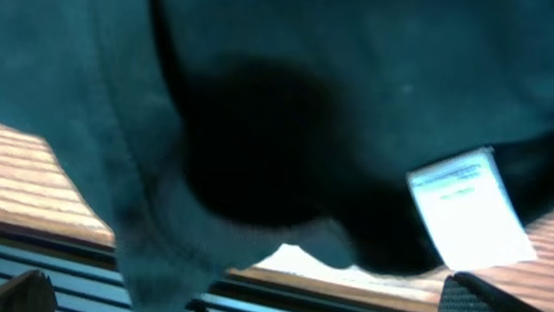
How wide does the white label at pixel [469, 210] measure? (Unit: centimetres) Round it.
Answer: 3 cm
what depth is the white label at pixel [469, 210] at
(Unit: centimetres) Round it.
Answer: 13 cm
